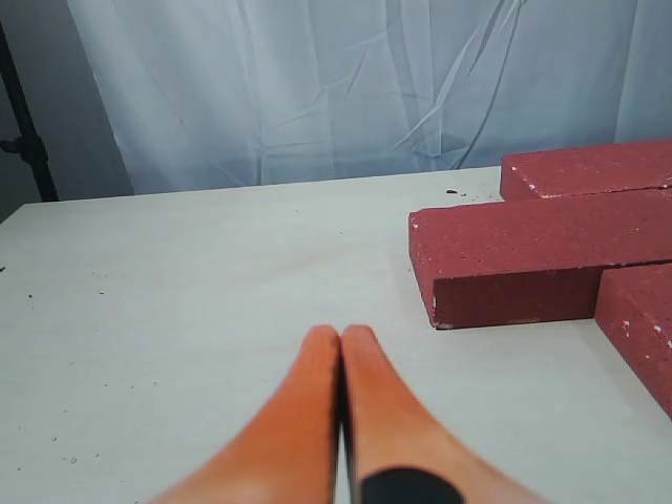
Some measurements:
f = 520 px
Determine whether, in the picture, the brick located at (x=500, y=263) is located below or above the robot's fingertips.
above
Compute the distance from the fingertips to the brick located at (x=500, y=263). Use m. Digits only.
0.312
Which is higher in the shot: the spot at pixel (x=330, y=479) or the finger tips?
the finger tips
